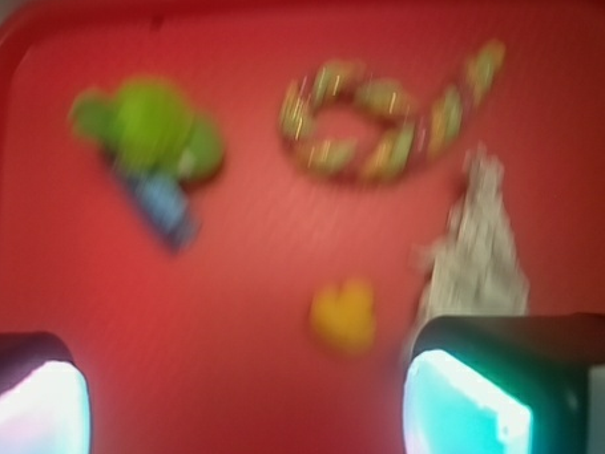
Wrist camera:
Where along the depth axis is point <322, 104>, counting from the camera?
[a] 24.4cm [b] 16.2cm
[a] 24.4cm
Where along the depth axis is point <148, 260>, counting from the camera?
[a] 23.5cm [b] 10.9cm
[a] 23.5cm
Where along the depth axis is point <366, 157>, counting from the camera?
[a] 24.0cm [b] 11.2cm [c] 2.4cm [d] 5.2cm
[a] 24.0cm
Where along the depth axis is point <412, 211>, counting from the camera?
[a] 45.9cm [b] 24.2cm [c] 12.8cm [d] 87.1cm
[b] 24.2cm
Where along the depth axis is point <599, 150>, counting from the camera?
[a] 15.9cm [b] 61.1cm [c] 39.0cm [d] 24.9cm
[d] 24.9cm
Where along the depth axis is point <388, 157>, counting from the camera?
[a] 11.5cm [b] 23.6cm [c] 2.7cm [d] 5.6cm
[b] 23.6cm
